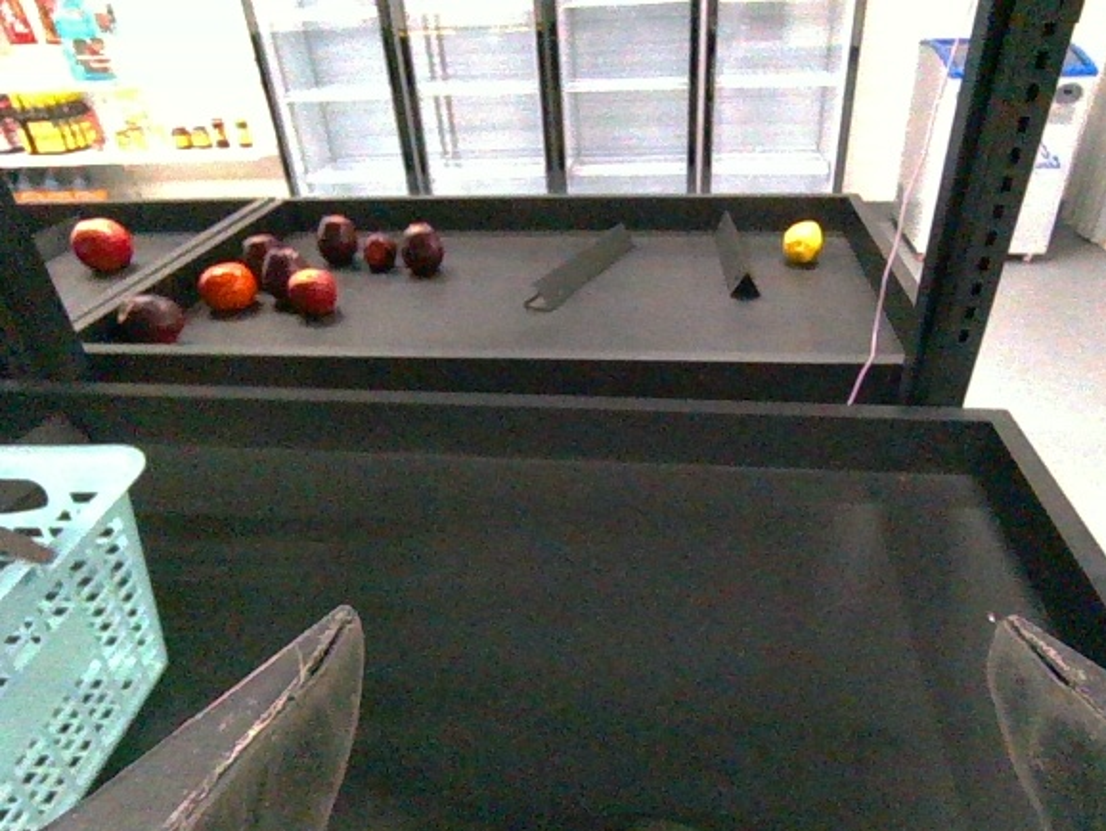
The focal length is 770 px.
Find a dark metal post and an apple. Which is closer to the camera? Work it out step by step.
Dark metal post: at (1022, 37), depth ≈ 62.5 cm
Apple: at (100, 240), depth ≈ 135.8 cm
Depths: 62.5 < 135.8
Closer: dark metal post
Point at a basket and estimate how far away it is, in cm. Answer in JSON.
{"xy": [83, 650], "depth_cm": 50.4}
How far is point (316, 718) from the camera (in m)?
0.084
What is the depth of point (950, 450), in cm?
82.5
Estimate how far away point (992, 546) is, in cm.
73.9
